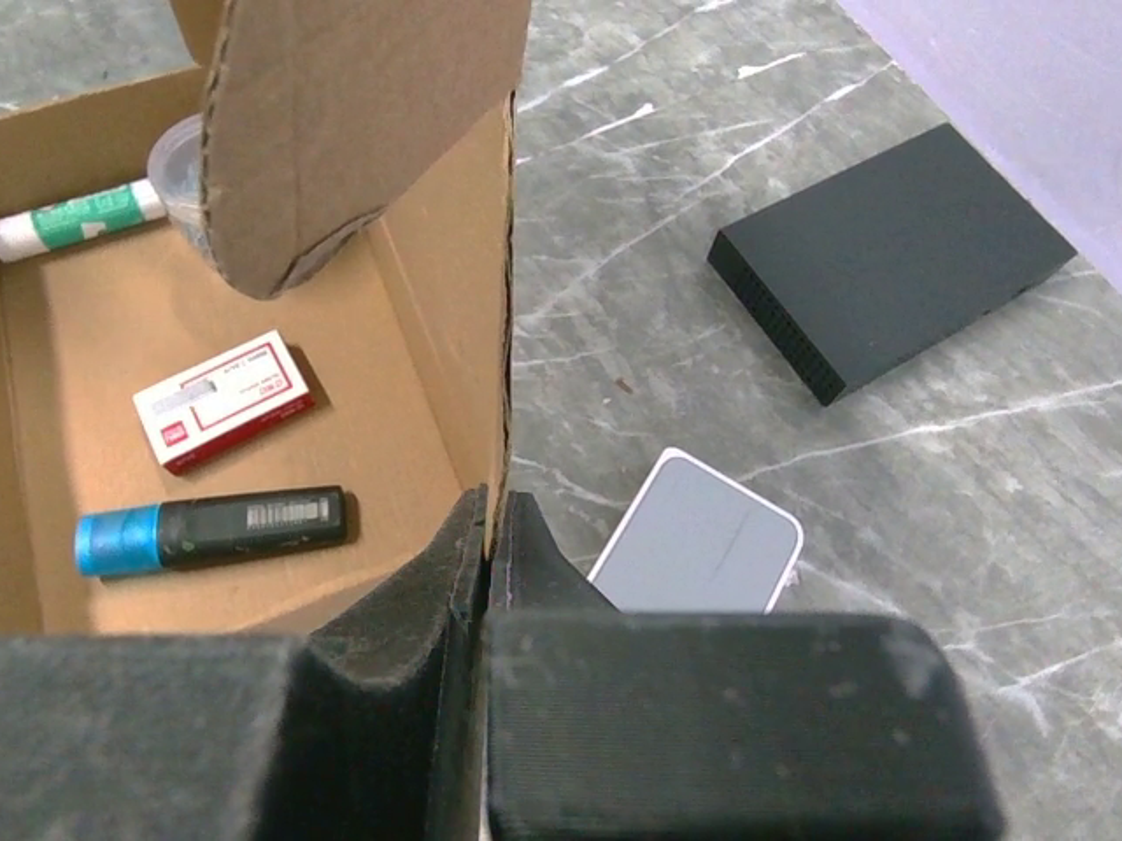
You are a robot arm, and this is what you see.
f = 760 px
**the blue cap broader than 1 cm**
yes

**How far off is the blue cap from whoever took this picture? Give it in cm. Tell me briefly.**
It's 30.1 cm away.

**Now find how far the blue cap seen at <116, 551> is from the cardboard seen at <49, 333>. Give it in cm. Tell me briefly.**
12.5 cm

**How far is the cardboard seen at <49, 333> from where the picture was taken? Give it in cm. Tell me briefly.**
Maybe 35.7 cm.

